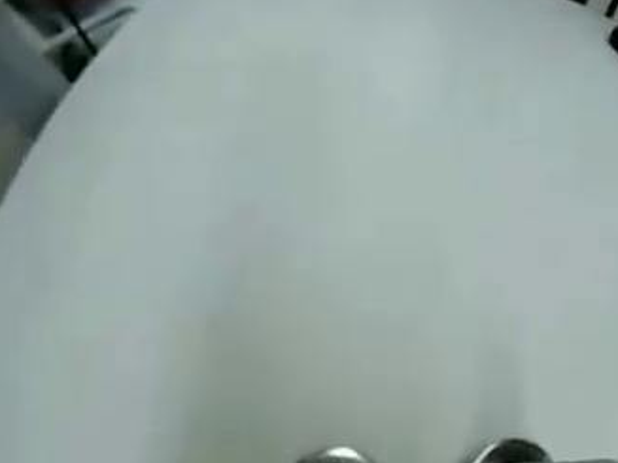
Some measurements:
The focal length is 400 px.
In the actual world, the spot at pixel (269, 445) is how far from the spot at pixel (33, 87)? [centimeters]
26.6
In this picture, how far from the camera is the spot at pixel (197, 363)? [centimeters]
13.1
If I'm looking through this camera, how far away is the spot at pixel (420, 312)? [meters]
0.138
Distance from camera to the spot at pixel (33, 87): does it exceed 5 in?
Yes
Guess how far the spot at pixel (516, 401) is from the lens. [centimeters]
12.0
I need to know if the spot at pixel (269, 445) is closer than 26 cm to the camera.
Yes
